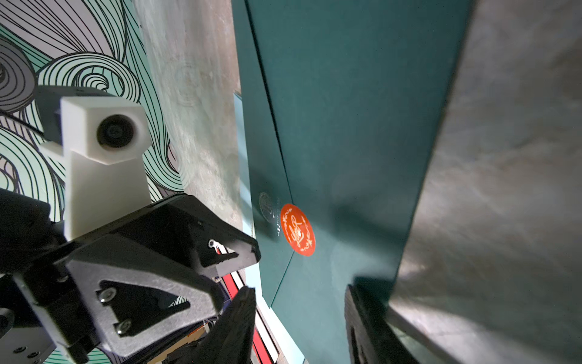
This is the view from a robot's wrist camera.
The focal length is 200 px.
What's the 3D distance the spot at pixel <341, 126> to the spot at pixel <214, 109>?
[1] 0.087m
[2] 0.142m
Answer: [2]
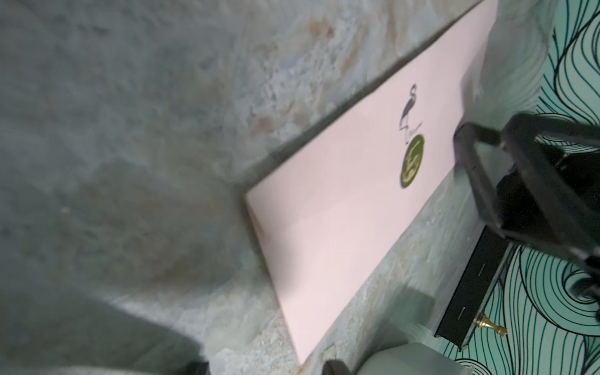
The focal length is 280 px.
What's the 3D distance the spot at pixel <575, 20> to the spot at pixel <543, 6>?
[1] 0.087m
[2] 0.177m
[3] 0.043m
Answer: [2]
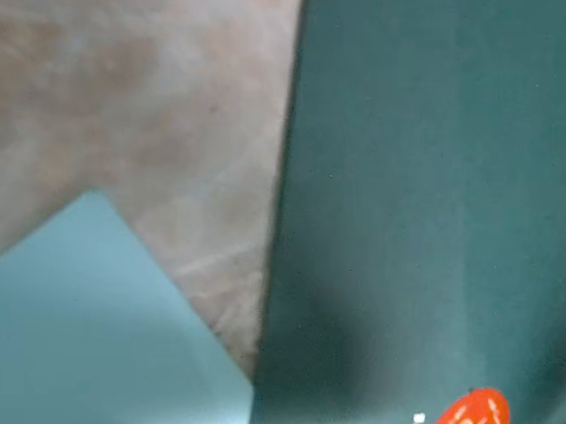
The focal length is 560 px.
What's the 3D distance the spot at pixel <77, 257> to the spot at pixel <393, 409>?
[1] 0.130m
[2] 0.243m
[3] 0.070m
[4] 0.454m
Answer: [3]
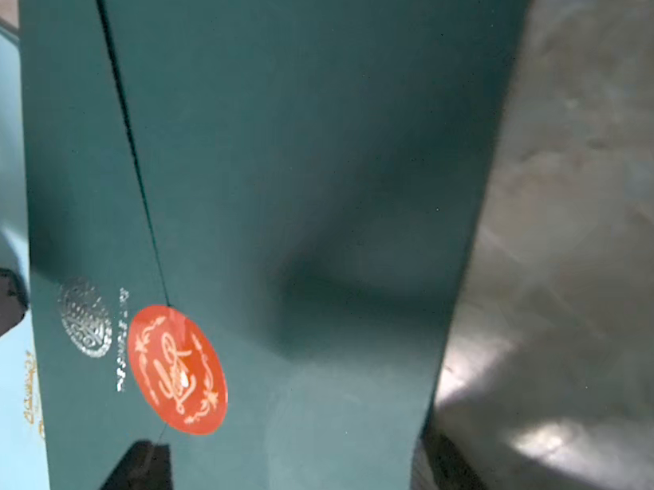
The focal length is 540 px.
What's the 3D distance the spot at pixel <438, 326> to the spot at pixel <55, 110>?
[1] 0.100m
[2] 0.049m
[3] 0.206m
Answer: [1]
